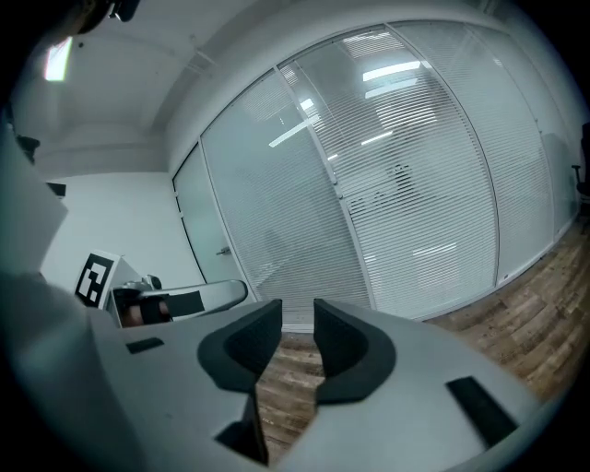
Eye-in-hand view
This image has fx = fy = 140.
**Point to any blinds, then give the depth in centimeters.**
[415, 212], 74.9 centimetres

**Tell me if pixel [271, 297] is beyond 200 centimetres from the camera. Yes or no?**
No.

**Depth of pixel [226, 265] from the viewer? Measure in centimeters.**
Roughly 165.3 centimetres.

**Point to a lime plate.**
No lime plate in view, so I can't say.

